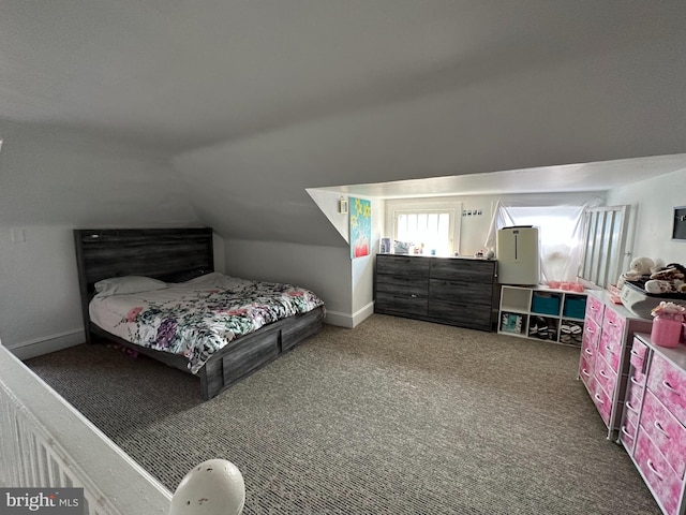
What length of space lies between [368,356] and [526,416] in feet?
4.72

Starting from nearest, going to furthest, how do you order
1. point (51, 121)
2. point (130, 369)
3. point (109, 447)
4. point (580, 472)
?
point (109, 447)
point (580, 472)
point (51, 121)
point (130, 369)

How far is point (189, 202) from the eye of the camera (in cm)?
384

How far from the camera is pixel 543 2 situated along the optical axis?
0.95m

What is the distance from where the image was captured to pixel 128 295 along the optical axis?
325cm

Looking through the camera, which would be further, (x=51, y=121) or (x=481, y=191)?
(x=481, y=191)

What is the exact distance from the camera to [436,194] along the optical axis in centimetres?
393

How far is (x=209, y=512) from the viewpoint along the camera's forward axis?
0.45m

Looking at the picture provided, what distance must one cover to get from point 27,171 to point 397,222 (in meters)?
4.22

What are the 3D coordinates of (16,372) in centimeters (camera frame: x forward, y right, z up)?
(120, -139, -49)

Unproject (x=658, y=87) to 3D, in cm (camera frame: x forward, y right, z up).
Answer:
(121, 135, 73)

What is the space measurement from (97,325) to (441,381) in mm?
3756

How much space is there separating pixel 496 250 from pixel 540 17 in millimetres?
3122

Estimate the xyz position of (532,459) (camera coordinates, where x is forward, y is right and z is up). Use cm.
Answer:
(174, 117, -125)

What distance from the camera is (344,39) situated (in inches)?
44.7

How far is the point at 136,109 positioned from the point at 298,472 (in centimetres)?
243

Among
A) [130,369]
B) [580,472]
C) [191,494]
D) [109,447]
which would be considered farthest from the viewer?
[130,369]

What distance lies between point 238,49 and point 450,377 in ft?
9.38

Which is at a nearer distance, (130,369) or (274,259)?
(130,369)

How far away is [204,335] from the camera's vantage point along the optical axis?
230 cm

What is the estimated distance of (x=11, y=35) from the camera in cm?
114

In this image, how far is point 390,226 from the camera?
15.2ft

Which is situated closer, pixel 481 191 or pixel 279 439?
pixel 279 439
